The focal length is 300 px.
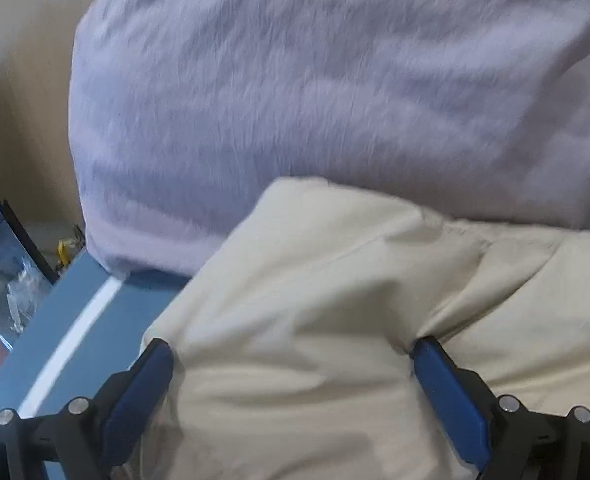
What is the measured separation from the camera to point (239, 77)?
0.556ft

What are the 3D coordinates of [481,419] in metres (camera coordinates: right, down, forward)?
(0.051, 0.048, 0.061)

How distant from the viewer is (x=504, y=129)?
0.436ft

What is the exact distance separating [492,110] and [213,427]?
20.5 centimetres

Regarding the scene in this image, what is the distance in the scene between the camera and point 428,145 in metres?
0.151

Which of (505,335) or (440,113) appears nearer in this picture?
(505,335)

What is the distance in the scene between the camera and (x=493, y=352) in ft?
0.343

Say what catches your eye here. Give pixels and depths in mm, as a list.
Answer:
- cream padded garment [345,342]: 107 mm
- lilac pillow [320,85]: 158 mm

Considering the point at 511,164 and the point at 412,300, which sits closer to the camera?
the point at 412,300

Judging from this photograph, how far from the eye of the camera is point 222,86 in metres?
0.175

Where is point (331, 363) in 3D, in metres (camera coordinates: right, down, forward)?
(0.013, 0.044, 0.103)

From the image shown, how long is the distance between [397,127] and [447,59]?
0.171 ft

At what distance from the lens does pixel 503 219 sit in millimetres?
161

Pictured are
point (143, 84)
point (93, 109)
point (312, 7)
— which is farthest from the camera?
point (93, 109)

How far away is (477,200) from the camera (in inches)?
6.26

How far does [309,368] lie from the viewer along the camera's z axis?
103mm

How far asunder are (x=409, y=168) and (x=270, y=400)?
0.453 feet

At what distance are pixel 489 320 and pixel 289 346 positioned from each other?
0.088 m
